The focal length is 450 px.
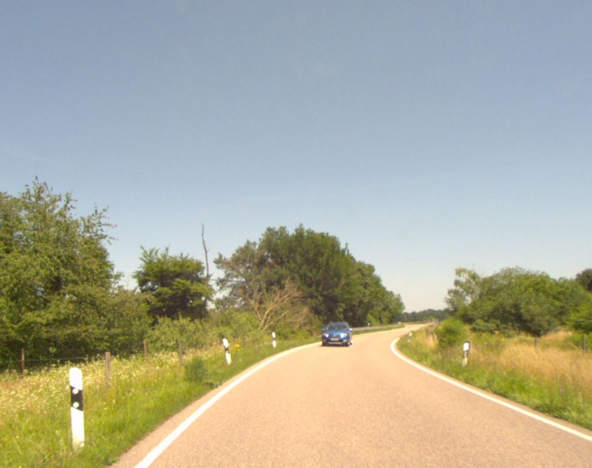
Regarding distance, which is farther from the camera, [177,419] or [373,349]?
[373,349]

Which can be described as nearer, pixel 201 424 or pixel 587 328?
pixel 201 424

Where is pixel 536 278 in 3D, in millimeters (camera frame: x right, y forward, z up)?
(38484, 76692, -7598)

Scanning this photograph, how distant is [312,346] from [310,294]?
77.6 feet

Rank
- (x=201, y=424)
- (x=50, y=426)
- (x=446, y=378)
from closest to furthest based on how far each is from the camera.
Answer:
(x=201, y=424), (x=50, y=426), (x=446, y=378)

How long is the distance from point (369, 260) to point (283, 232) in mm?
23979

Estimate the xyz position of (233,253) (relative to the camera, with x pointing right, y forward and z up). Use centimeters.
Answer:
(-729, 5156, -232)

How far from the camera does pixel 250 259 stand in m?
50.8

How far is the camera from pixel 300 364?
48.8 ft

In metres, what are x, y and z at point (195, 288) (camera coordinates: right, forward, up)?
(-6.65, 29.20, -3.54)

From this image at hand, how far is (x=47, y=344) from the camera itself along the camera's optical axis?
2265 centimetres

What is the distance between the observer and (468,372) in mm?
11992

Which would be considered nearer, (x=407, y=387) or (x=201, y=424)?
(x=201, y=424)

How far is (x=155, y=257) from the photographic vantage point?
3364cm

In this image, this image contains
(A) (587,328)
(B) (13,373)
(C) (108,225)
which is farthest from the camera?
(A) (587,328)

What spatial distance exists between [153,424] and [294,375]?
21.0 feet

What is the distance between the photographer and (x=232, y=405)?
826 centimetres

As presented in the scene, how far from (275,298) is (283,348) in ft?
65.1

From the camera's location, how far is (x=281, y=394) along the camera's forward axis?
913cm

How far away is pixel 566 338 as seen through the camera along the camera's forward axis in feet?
93.7

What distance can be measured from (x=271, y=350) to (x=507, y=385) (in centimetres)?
1152

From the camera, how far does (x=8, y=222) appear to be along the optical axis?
2579 centimetres

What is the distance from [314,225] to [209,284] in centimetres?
2141
